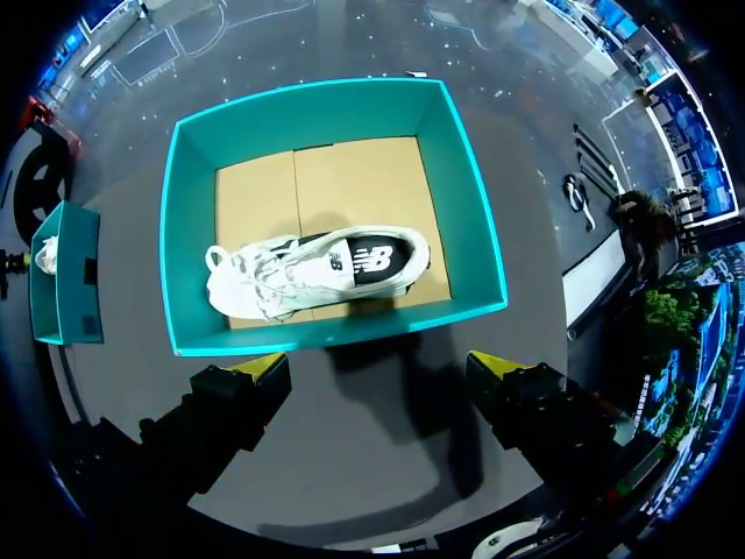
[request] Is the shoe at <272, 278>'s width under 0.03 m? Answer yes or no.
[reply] No
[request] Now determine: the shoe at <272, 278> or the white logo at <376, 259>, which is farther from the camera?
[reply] The white logo
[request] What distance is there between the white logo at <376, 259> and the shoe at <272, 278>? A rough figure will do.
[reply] Approximately 13 cm
